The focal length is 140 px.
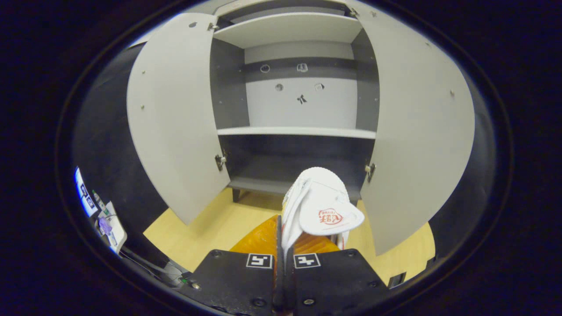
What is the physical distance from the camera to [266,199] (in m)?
0.542

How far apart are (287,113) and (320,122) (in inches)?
5.85

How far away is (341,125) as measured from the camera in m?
0.548

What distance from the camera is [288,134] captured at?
0.604m

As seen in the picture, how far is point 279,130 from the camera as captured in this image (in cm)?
33.2

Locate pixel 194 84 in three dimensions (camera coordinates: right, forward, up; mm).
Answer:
(-235, 267, 235)

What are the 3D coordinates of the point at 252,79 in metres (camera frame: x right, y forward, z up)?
(-0.134, 0.519, 0.414)

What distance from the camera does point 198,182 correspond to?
335 mm

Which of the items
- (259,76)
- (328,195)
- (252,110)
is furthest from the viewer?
(252,110)

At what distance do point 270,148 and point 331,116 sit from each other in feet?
1.045

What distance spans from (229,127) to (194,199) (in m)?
0.311

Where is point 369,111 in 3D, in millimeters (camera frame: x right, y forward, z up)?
(273, 359, 179)

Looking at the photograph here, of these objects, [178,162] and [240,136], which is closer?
[178,162]

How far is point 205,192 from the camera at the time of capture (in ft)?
1.181

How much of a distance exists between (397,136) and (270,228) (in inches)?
10.88

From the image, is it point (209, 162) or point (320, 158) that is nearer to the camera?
point (209, 162)

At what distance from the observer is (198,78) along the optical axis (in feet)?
0.889

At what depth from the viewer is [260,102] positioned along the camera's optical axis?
57.4 cm

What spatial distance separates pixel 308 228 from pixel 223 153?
41.6cm

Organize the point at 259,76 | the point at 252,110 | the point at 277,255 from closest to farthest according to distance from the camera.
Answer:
the point at 277,255 < the point at 259,76 < the point at 252,110

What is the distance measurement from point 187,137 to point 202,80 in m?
0.193

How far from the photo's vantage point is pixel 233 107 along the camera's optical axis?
0.485 m

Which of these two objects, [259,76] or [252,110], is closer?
[259,76]
